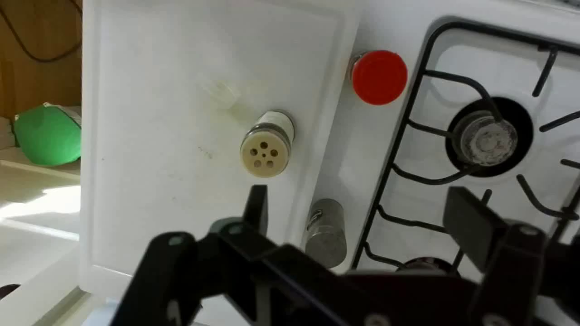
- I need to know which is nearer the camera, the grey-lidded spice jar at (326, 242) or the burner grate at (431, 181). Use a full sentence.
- Of the grey-lidded spice jar at (326, 242) and the burner grate at (431, 181), the one in front from the camera's view is the grey-lidded spice jar.
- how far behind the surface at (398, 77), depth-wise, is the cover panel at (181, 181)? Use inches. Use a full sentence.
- The cover panel at (181, 181) sits deeper in the scene than the surface at (398, 77), by 4.9 inches.
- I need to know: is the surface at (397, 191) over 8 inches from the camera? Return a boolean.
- True
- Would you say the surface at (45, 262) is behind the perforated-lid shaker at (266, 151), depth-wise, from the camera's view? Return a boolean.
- True
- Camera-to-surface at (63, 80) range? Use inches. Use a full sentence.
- The surface at (63, 80) lies at roughly 55.1 inches from the camera.
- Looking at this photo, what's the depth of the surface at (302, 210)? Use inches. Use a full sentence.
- The surface at (302, 210) has a depth from the camera of 15.6 inches.
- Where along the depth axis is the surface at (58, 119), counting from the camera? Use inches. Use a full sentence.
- The depth of the surface at (58, 119) is 47.4 inches.
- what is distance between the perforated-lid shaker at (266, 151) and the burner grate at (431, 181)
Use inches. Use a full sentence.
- Measured point to point, the perforated-lid shaker at (266, 151) and the burner grate at (431, 181) are 9.4 inches apart.
